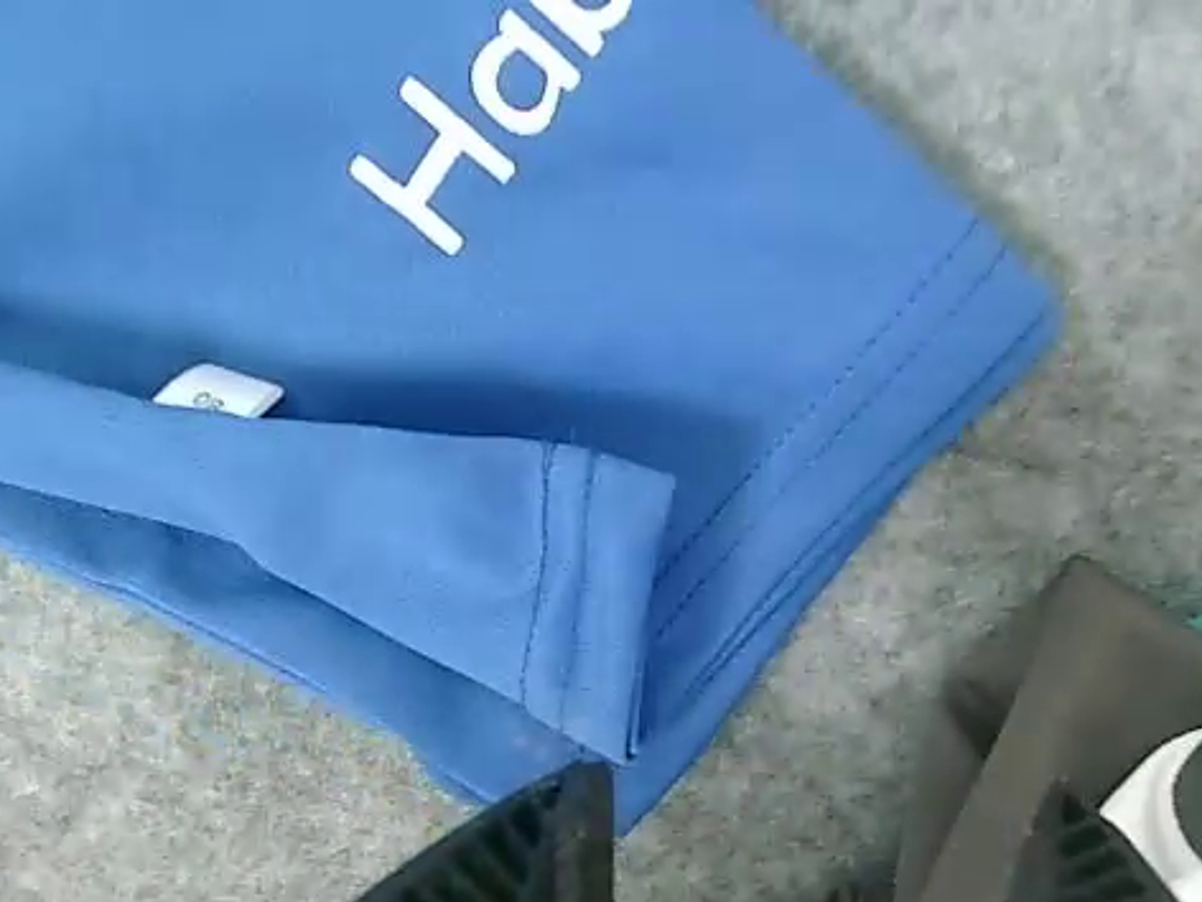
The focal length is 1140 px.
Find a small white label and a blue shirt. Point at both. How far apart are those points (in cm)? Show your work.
Small white label: at (210, 388), depth: about 18.5 cm
Blue shirt: at (617, 319), depth: about 18.7 cm
Difference in the image plane: about 6.6 cm
Depth difference = 18.7 - 18.5 = 0.2 cm
Straight-line distance = sqrt(difference in the image plane^2 + depth difference^2) = sqrt(6.6^2 + 0.2^2) = 6.6 cm
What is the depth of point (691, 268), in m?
0.185
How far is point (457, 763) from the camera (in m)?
0.199
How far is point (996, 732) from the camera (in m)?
0.201
